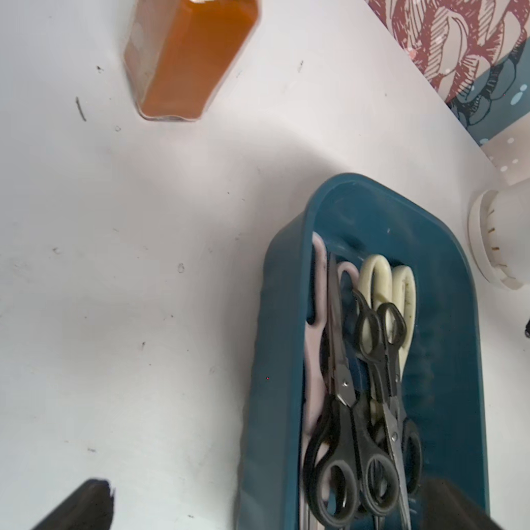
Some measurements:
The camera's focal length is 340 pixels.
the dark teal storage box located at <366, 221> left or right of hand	right
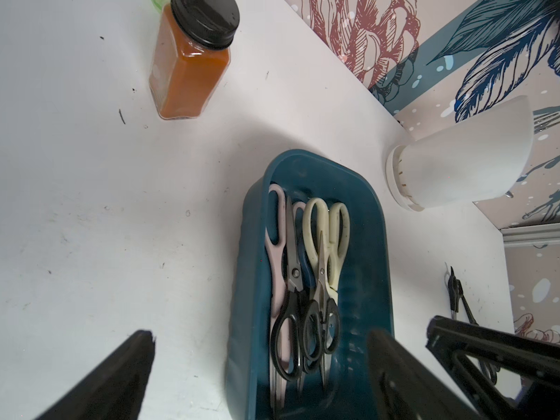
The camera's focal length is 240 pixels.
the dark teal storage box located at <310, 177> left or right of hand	right
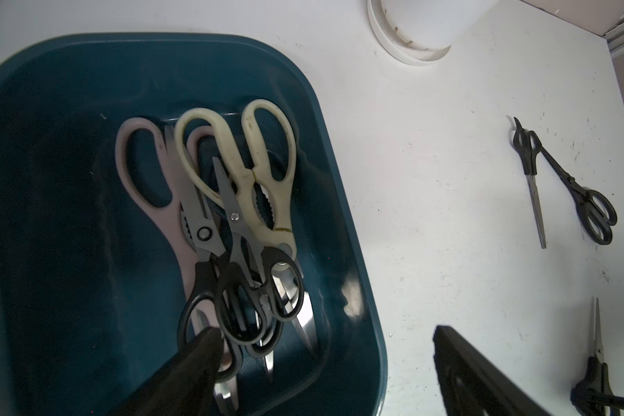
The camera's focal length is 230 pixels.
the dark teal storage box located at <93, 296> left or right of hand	left
